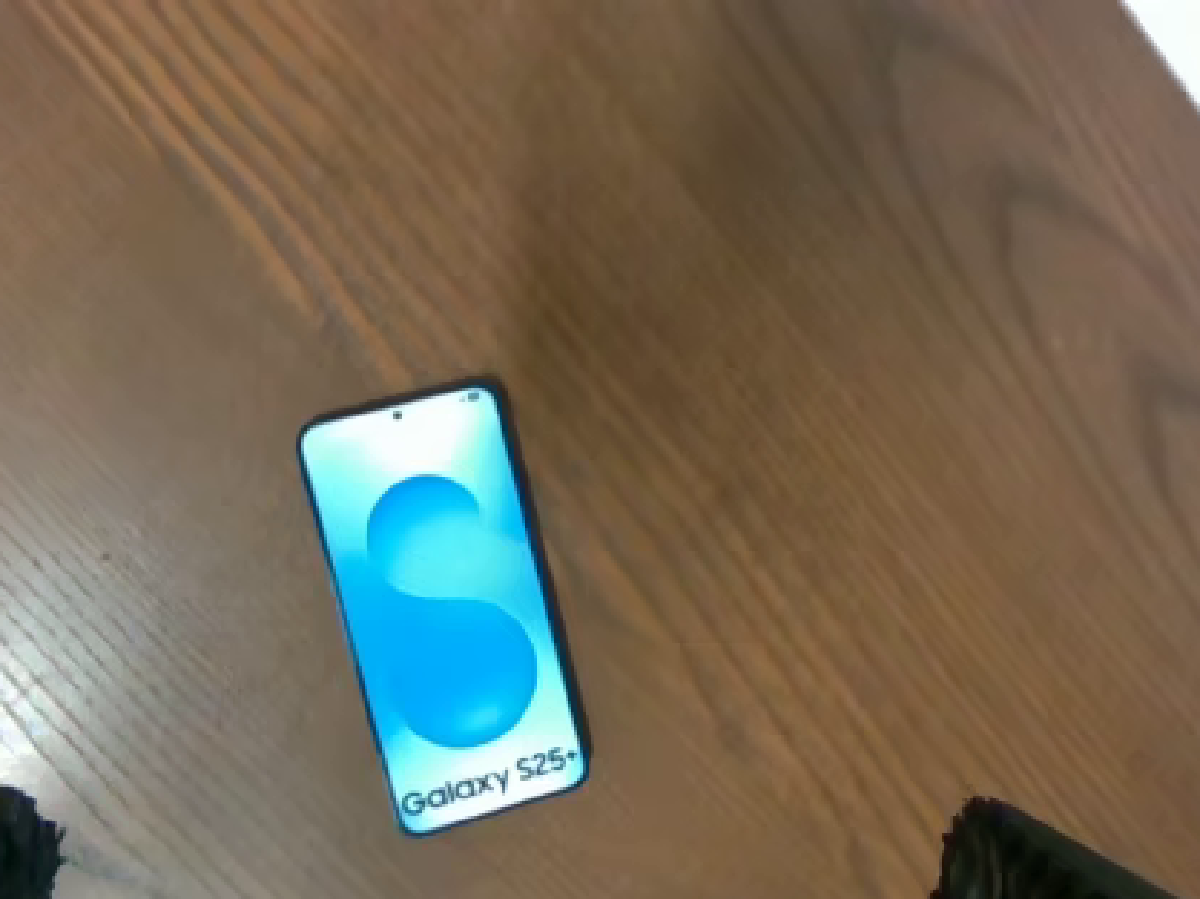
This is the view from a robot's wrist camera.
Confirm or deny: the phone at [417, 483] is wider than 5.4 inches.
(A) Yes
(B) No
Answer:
(B) No
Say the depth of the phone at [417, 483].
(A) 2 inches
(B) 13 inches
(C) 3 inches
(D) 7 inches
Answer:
(B) 13 inches
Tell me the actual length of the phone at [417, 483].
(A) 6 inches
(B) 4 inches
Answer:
(A) 6 inches
